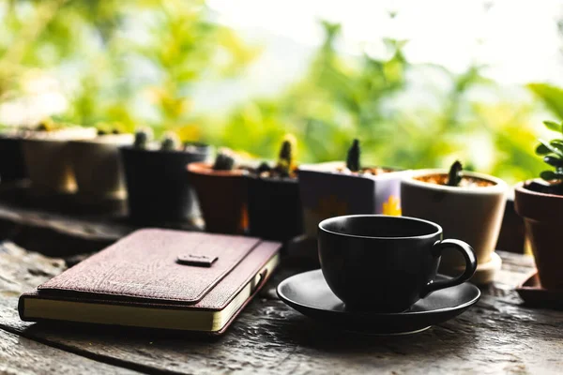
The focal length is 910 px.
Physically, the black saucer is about 140 mm in length.
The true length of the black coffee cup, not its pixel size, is 107 mm.
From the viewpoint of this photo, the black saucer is 619 mm away.
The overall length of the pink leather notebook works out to 192 mm.
